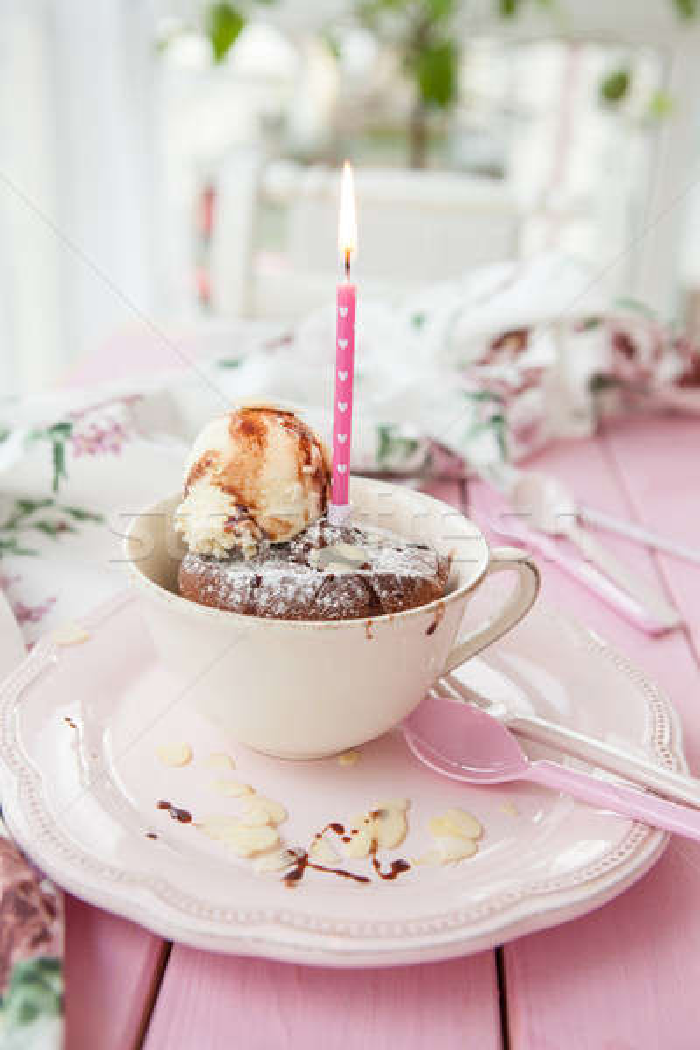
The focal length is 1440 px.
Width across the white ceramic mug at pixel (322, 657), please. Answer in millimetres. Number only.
100
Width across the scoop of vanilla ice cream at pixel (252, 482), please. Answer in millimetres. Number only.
48
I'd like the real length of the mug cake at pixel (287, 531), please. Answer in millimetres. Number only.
74
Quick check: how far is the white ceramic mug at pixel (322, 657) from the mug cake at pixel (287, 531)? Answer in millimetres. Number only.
51
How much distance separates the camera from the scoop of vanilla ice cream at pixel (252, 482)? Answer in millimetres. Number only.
407
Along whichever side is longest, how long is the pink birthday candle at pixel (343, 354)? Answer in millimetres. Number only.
97
